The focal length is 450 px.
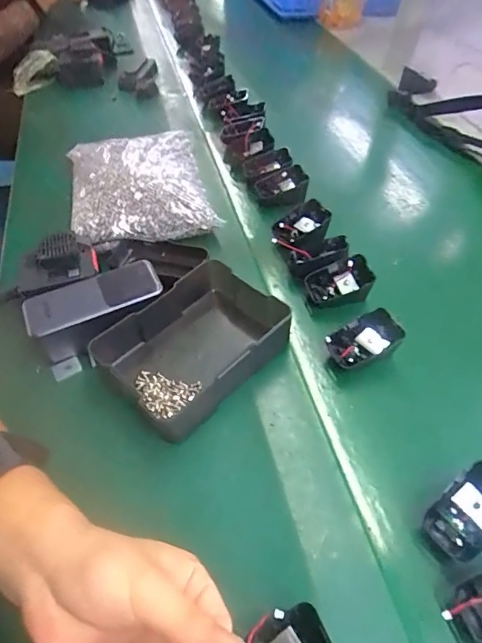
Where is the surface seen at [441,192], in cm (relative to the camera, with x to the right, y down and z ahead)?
(41.6, -26.9, 92.6)

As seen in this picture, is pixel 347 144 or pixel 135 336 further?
pixel 347 144

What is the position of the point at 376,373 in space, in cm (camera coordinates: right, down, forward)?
(12.9, 5.0, 42.4)

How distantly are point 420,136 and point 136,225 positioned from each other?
0.651m

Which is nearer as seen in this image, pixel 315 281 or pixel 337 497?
pixel 337 497

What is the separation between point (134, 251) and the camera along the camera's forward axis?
1.704 ft

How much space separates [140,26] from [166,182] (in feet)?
2.827

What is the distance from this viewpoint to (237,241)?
0.552 m

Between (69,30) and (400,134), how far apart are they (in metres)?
0.683

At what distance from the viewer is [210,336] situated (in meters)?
0.466

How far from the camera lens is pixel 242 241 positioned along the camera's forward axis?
1.819ft

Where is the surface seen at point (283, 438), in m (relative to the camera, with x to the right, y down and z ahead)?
(0.037, 0.102, 0.385)

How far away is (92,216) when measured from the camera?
522mm

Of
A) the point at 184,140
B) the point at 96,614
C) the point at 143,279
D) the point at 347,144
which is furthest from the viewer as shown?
the point at 347,144

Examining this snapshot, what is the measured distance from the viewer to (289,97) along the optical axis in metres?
1.194

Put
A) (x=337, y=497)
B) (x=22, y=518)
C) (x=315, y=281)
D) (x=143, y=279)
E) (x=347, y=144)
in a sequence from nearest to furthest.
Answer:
(x=22, y=518), (x=337, y=497), (x=143, y=279), (x=315, y=281), (x=347, y=144)

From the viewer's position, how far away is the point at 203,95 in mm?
820

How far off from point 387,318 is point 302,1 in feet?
2.891

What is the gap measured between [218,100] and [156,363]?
52.8 centimetres

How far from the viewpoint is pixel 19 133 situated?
40.97 inches

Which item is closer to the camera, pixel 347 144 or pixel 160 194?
pixel 160 194

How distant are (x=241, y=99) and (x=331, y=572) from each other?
26.90 inches

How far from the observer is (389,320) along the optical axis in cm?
43.3
